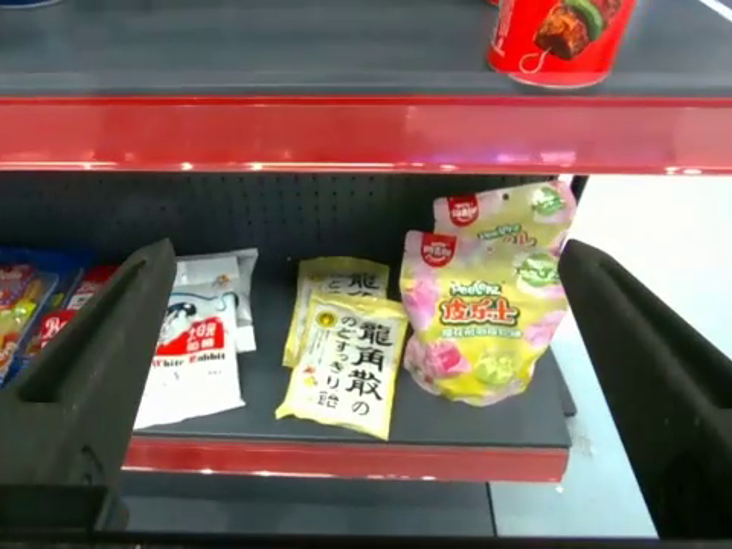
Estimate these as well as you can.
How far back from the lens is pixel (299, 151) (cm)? About 27.4 cm
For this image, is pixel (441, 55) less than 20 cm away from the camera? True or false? False
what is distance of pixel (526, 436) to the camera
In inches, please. About 24.4 in
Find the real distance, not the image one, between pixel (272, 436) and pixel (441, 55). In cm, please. About 44.9 cm
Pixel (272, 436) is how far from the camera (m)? About 0.577 m
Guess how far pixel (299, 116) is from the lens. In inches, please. About 10.5 in
